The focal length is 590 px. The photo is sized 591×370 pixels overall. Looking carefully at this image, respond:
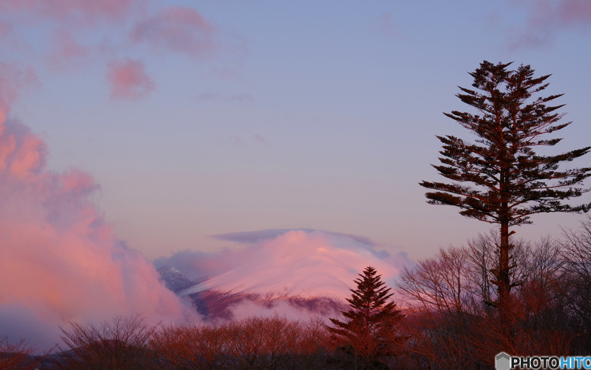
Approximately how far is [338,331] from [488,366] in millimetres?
27471

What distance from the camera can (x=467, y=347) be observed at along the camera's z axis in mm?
40716

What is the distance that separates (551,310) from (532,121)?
13.5 metres

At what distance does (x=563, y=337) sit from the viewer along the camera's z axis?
104 feet

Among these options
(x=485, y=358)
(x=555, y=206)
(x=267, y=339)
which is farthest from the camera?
(x=267, y=339)

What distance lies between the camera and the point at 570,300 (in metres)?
37.8

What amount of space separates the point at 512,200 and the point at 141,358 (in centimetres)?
3123

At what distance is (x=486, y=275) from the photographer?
56812mm

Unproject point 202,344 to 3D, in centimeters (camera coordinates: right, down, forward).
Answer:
(-739, 1266, 4705)

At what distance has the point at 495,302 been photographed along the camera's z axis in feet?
135

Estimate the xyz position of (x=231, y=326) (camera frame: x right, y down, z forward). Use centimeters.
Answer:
(-623, 1384, 5798)

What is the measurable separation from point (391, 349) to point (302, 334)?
32.8 ft

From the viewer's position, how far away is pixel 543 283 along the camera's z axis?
47602mm

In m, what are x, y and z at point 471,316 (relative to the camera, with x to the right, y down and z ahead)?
(14.04, 10.52, 47.38)

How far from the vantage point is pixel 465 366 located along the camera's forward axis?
3755cm

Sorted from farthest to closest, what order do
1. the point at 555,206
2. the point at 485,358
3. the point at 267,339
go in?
the point at 267,339 > the point at 555,206 > the point at 485,358

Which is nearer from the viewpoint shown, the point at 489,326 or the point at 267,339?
the point at 489,326

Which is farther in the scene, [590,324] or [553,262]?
[553,262]

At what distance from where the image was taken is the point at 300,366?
5025cm

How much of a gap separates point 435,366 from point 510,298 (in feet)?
41.4

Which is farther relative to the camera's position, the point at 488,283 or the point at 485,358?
the point at 488,283

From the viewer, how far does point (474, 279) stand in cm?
5771

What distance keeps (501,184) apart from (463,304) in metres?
14.6
